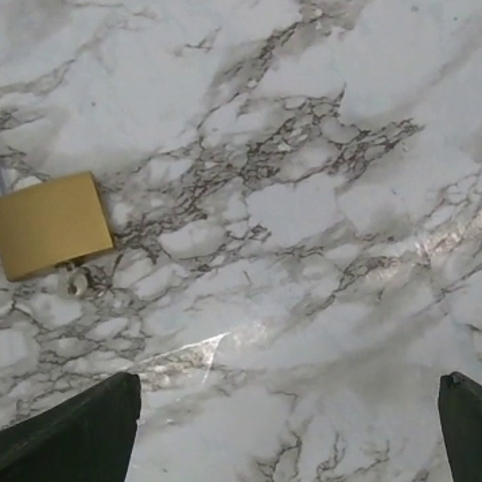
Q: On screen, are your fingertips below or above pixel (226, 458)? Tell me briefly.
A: The fingertips appear above pixel (226, 458) in the picture.
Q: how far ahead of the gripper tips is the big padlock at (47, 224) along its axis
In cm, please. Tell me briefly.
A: 16.3 cm ahead.
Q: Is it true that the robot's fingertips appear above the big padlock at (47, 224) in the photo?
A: No.
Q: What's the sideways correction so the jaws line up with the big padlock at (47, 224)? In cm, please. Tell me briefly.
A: Estimate: 15.0 cm left.
